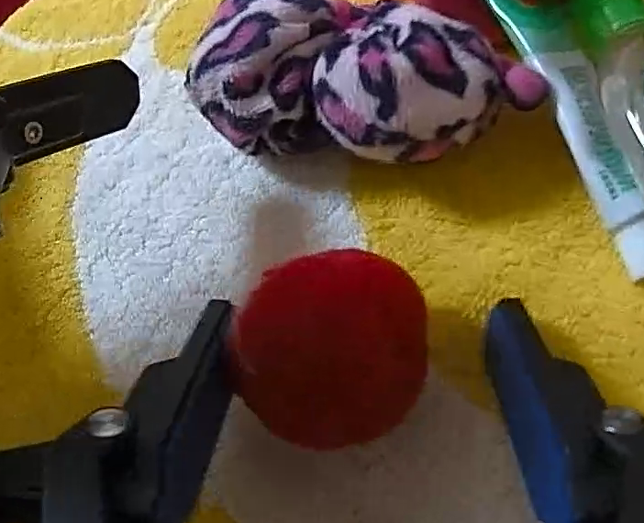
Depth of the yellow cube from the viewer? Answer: This photo doesn't show any yellow cube.
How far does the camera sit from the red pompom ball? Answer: About 10.4 centimeters
